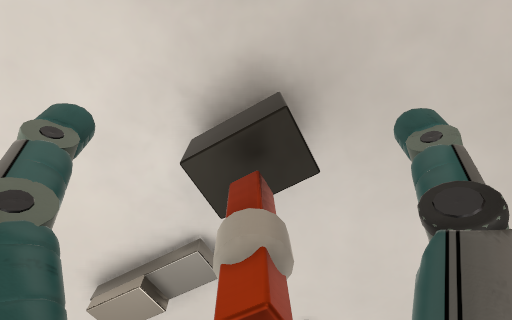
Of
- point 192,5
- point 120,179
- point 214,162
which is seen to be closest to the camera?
point 214,162

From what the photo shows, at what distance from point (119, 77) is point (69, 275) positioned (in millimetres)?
268

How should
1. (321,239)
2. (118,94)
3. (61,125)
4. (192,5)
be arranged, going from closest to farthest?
(61,125) < (192,5) < (118,94) < (321,239)

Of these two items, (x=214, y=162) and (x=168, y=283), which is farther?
(x=168, y=283)

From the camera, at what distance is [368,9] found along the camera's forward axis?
229 millimetres

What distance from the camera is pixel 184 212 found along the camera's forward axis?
1.023 feet

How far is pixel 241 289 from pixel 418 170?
0.07 meters

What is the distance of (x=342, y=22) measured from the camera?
233mm

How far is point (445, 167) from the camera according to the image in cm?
7.9

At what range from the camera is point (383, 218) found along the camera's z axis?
323mm

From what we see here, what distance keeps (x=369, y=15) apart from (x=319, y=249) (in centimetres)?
25.8

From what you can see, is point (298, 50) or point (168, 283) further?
point (168, 283)

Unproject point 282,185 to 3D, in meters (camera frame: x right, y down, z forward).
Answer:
(0.021, 0.020, 0.213)

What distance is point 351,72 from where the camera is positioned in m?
0.25

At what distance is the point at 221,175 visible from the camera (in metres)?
0.21

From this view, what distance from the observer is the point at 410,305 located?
0.39 m

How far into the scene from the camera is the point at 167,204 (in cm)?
30.7

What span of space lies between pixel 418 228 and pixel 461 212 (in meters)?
0.31

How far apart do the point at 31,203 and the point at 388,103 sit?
27.7 cm

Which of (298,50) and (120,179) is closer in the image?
(298,50)

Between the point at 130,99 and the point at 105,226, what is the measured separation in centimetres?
15.7

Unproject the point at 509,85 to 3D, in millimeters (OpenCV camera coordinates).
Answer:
(240, -71, 260)

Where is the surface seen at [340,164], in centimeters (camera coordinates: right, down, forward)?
(9.0, 0.5, 29.1)
